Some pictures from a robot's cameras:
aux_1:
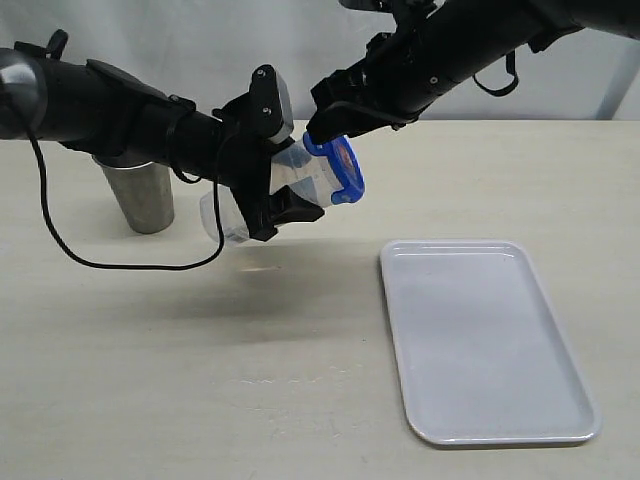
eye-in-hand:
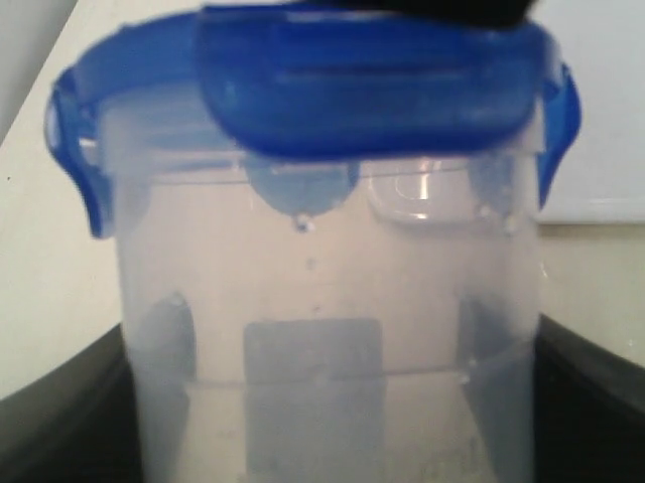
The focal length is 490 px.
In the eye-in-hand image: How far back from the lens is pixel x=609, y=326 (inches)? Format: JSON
{"estimate_in": 8.7}

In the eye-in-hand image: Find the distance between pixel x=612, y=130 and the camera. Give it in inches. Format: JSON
{"estimate_in": 10.4}

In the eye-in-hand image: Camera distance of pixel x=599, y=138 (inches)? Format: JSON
{"estimate_in": 10.4}

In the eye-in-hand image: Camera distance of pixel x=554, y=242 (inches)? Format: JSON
{"estimate_in": 9.7}

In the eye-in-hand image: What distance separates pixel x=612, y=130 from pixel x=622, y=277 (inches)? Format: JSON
{"estimate_in": 3.3}

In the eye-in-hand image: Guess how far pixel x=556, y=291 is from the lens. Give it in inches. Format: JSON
{"estimate_in": 9.3}

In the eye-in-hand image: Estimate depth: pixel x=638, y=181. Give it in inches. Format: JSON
{"estimate_in": 9.8}

